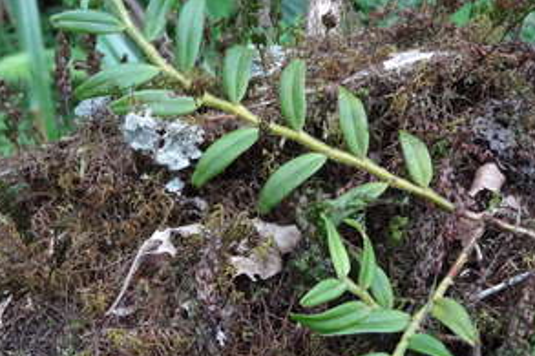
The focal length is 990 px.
Q: What's the as-the-crow-flies distance from the plant stem at (252, 115) to the green leaf at (156, 103)? Roughly is fine.
A: 3 centimetres
Q: Let me check the distance from the small branch at (430, 307) to the twig at (515, 230). Roughly is fine.
A: 4 centimetres or so.
Q: 50 centimetres: is the plant stem at (252, 115) farther than that from the camera?
A: No.
Q: In this picture, how far from the camera is the twig at (515, 230)? Roughly is fine.
A: The depth is 33 centimetres.
Q: For the log: distance between point (482, 70) and point (50, 225)? Roughly is fine.
A: Approximately 17 centimetres.
Q: Check if point (94, 125) is closer to camera than the small branch at (430, 307).
A: No.
